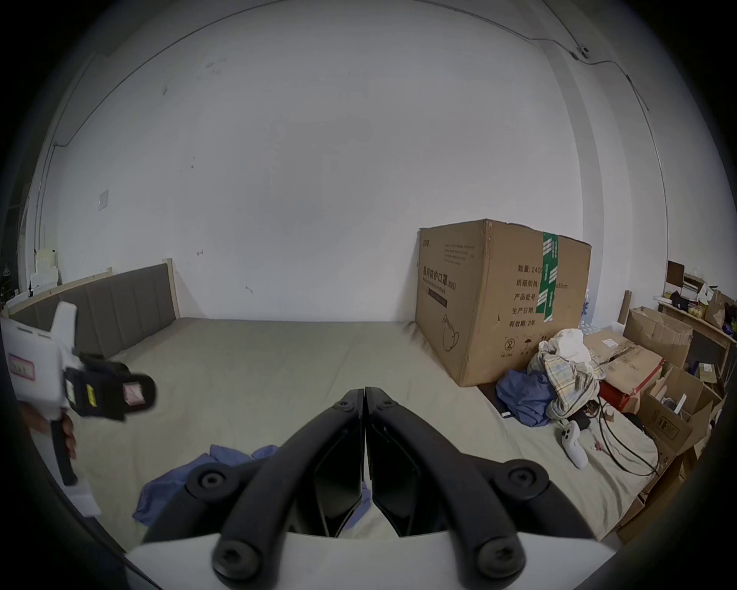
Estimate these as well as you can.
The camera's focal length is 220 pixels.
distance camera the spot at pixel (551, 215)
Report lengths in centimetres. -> The spot at pixel (551, 215) sits about 109.4 centimetres away.
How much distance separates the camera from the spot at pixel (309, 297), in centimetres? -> Looks like 113.9 centimetres.
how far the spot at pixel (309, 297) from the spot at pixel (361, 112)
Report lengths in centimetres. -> About 106.2 centimetres, straight-line.
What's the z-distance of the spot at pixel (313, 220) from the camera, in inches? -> I'd say 41.2 inches.
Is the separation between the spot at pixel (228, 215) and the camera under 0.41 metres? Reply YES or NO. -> NO
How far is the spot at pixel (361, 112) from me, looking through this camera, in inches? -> Estimated at 35.6 inches.
